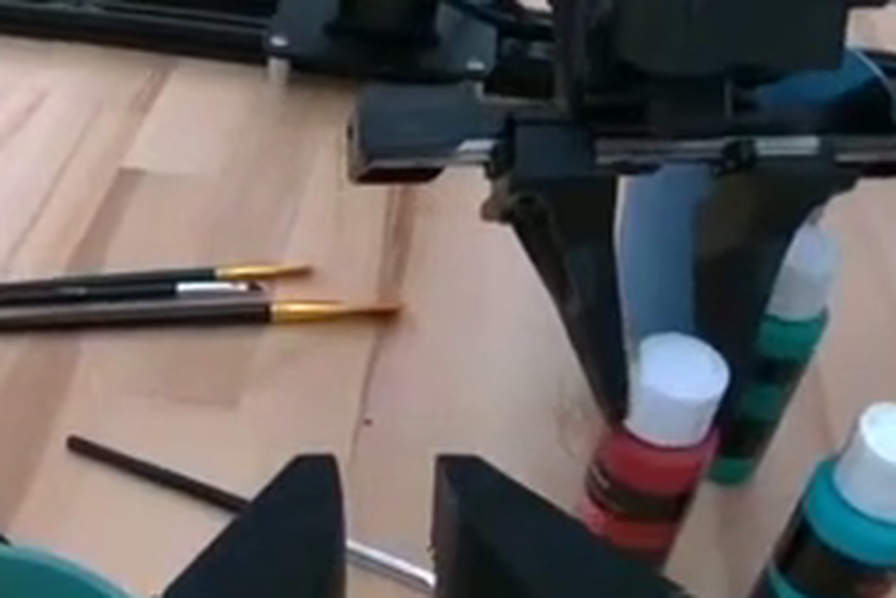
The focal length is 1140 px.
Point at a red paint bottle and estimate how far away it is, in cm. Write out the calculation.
Position in the image: (652, 452)
Endpoints: (614, 427), (708, 466)
Size in the image = √((708 - 614)² + (466 - 427)²) = 102 px
Real size ≈ 3.0 cm
Depth = focal length × real size / size in the image = 1140 × 3.0 / 102 = 33.5 cm
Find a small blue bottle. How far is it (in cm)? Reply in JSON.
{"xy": [862, 519], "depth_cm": 31.4}
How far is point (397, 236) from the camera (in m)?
0.528
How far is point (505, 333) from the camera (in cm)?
48.0
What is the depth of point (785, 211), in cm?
31.6
